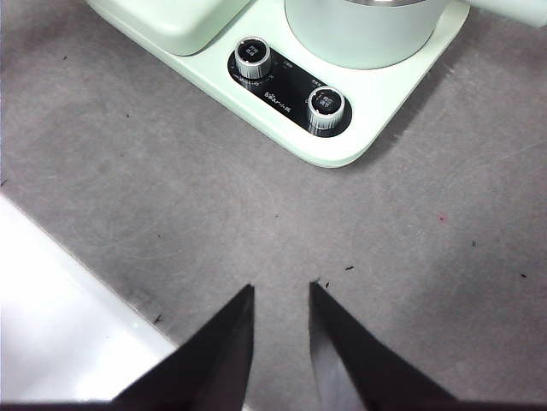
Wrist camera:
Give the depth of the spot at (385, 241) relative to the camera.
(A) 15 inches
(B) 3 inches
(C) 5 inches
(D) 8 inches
A
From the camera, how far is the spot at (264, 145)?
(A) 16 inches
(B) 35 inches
A
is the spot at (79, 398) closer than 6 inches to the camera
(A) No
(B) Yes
A
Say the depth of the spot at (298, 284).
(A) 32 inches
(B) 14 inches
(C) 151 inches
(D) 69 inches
B
